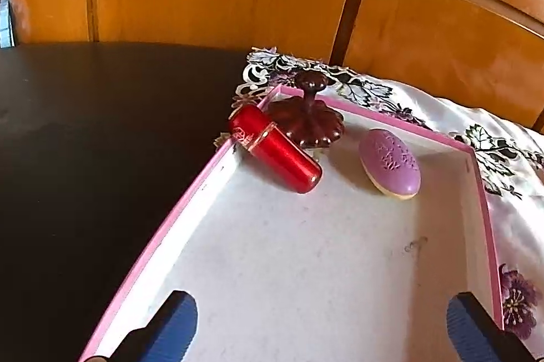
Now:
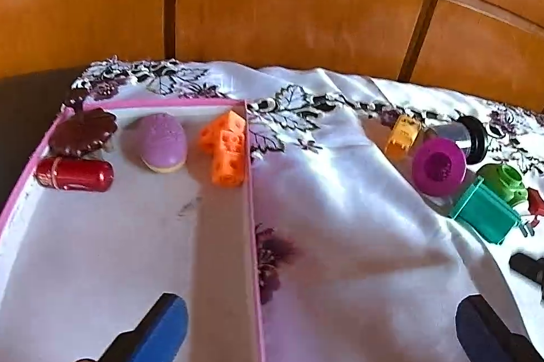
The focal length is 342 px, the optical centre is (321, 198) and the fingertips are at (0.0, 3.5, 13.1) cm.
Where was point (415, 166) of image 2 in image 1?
out of view
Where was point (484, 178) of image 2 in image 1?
out of view
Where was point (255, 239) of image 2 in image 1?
[500, 282]
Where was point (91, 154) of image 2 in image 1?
[309, 151]
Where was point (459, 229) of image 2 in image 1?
out of view
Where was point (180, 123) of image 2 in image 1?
[408, 148]
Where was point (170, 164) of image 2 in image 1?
[406, 191]
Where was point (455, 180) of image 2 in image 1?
out of view
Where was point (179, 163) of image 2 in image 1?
[413, 193]
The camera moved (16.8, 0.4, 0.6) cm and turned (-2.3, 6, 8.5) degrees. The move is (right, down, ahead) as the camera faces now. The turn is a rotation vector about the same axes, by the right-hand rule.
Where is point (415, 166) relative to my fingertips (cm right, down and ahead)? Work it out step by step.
Match in image 1: out of view, so can't triangulate
Depth by eye: about 32.5 cm
Right of the camera: about 9.2 cm
Down from the camera: about -3.2 cm
Offset = (right, down, depth) - fingertips = (9.2, -3.2, 32.5) - (0.0, 3.5, 13.1) = (9.2, -6.7, 19.4) cm
Between the fingers? no
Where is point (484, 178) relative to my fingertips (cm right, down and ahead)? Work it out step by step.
Match in image 1: out of view, so can't triangulate
Depth by eye: about 32.1 cm
Right of the camera: about 16.7 cm
Down from the camera: about -2.1 cm
Offset = (right, down, depth) - fingertips = (16.7, -2.1, 32.1) - (0.0, 3.5, 13.1) = (16.7, -5.6, 19.0) cm
Between the fingers? no
